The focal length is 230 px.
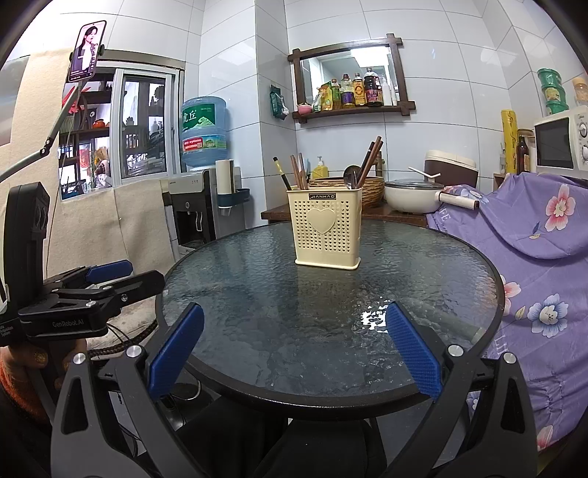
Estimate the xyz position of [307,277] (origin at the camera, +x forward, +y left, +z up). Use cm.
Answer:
(42.5, -2.5, -7.7)

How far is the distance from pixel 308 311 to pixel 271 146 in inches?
42.86

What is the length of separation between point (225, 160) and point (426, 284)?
96.5 centimetres

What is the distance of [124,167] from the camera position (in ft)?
3.075

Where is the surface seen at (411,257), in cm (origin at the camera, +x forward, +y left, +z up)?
(46.4, -26.7, -4.6)

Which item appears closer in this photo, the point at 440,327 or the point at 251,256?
the point at 440,327

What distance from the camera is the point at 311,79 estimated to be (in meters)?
1.268

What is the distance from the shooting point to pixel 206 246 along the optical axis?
0.662 m

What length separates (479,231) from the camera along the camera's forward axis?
0.612 meters

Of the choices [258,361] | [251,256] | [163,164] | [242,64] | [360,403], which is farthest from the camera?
[163,164]

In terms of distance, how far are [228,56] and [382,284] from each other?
149.9cm

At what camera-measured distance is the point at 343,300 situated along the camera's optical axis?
0.338 metres

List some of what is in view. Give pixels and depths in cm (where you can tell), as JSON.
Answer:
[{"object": "water dispenser", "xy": [195, 206]}, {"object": "purple floral cloth", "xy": [544, 239]}, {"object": "cream perforated utensil holder", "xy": [324, 230], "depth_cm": 43.6}, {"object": "pot", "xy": [412, 195], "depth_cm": 81.3}, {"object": "round glass table", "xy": [257, 294]}]

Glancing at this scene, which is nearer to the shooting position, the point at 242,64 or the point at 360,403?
the point at 360,403

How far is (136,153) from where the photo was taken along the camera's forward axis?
1002 millimetres

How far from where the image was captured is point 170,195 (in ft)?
3.753

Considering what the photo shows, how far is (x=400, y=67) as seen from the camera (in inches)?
37.58

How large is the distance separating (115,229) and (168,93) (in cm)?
88.4
